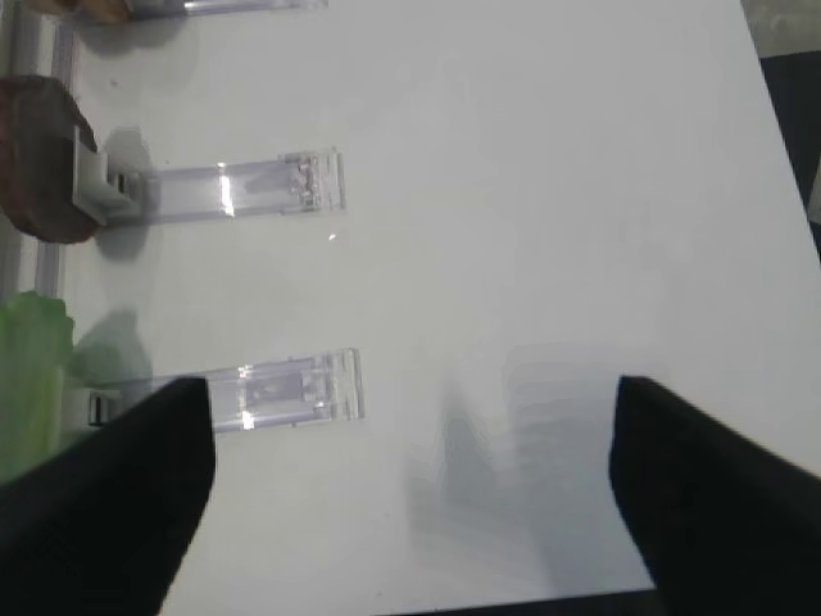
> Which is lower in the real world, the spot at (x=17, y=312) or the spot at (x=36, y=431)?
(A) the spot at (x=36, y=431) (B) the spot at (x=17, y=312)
A
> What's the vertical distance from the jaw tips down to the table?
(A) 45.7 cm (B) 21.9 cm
B
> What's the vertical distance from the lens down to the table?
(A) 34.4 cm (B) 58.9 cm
A
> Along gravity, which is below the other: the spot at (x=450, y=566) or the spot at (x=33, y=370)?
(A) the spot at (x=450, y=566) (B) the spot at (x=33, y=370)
A
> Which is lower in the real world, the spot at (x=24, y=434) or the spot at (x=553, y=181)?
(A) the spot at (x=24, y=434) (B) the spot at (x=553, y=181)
B
